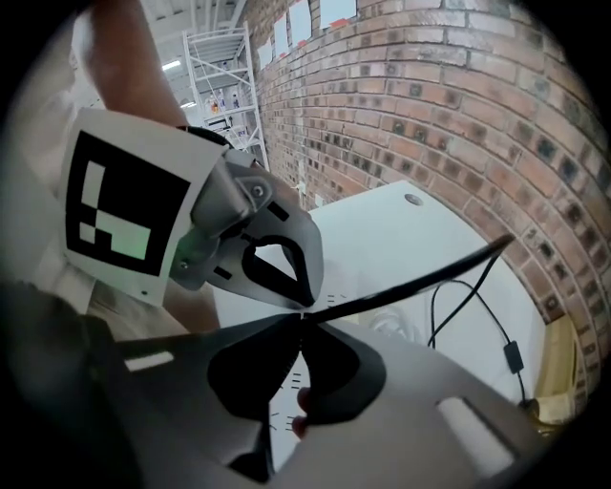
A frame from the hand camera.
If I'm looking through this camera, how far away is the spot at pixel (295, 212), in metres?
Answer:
0.113 metres.
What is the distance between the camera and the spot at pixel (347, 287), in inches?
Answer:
7.8 inches, roughly.
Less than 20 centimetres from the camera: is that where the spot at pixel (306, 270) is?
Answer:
Yep
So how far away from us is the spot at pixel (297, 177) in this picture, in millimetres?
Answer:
The camera is 1144 millimetres from the spot at pixel (297, 177).
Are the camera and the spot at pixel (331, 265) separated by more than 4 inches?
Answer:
Yep
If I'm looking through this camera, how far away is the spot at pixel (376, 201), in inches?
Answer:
Somewhere near 13.0 inches.
